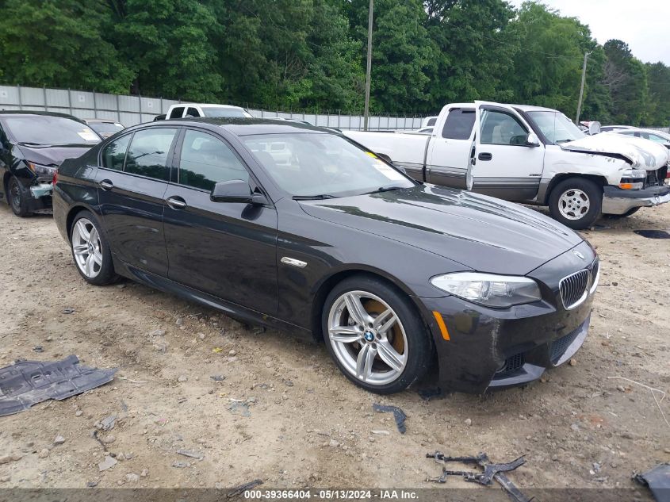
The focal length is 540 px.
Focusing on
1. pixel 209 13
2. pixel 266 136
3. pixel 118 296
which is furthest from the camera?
pixel 209 13

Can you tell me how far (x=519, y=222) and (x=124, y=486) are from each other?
2876 mm

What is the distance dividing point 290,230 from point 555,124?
730cm

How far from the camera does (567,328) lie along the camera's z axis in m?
3.18

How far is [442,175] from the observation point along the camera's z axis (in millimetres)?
8859

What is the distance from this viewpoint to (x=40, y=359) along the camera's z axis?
149 inches

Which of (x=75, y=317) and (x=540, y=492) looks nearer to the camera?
(x=540, y=492)

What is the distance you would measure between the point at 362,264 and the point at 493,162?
252 inches

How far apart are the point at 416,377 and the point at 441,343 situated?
0.29 m

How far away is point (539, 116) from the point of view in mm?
9070

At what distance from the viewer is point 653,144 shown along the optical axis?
9109 millimetres

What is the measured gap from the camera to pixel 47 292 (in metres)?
5.11

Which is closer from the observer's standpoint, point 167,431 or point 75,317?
point 167,431

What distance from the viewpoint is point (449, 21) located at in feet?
197

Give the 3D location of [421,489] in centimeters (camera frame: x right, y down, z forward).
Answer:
(41, 114, 256)

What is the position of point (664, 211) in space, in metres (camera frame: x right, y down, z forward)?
(6.50, -0.78, 10.60)

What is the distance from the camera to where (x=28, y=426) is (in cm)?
301

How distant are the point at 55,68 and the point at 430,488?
32.7 meters

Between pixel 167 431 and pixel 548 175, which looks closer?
pixel 167 431

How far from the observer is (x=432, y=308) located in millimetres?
2945

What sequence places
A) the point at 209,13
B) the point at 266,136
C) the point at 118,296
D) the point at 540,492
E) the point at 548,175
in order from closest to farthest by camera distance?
1. the point at 540,492
2. the point at 266,136
3. the point at 118,296
4. the point at 548,175
5. the point at 209,13

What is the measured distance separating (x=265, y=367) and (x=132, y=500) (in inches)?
54.5

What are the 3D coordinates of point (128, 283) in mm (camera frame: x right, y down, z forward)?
(-2053, 324, 5348)
